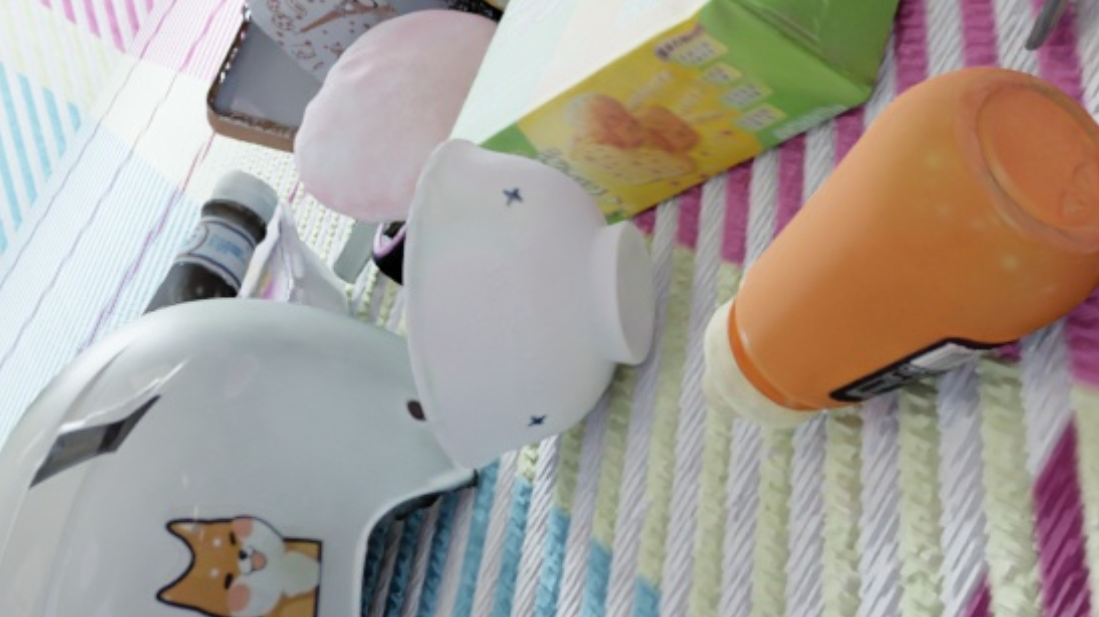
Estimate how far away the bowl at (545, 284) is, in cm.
65.2
